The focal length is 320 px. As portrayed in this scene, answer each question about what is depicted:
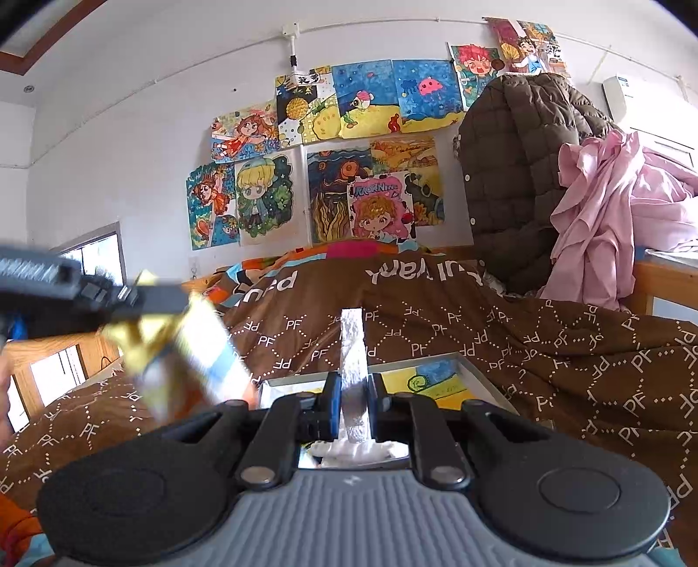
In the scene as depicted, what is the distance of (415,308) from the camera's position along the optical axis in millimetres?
693

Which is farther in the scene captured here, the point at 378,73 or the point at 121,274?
the point at 121,274

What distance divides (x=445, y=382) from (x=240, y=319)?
19.80 inches

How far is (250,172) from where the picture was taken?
123.3cm

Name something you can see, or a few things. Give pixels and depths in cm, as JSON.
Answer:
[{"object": "dark quilted jacket", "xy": [524, 174], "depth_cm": 72.5}]

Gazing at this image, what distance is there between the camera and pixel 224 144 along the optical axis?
47.53 inches

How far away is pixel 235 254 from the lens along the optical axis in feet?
4.29

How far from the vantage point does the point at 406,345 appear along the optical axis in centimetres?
63.1

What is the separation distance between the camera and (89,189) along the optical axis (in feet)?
4.35

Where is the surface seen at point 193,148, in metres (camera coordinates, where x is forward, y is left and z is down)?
(1.231, 0.733, -0.708)

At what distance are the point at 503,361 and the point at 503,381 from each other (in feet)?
0.25

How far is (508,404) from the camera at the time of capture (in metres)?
0.36

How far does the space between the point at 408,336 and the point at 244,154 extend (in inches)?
41.91

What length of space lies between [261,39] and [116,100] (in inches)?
36.93

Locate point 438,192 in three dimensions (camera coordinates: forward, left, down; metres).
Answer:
(1.185, -0.331, -0.435)

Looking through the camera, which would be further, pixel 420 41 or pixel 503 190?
pixel 420 41

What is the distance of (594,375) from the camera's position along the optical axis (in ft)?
1.14

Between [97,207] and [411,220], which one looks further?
[97,207]
